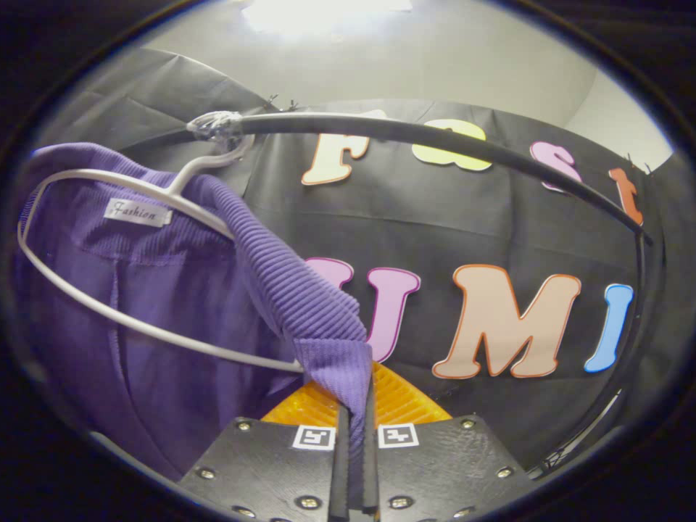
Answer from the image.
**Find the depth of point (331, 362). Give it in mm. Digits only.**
99

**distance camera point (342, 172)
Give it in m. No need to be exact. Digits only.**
0.62

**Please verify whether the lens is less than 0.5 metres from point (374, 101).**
No.

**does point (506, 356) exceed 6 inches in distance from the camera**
Yes.

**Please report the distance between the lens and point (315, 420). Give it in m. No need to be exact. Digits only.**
0.07

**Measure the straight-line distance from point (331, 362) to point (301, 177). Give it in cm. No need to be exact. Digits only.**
68

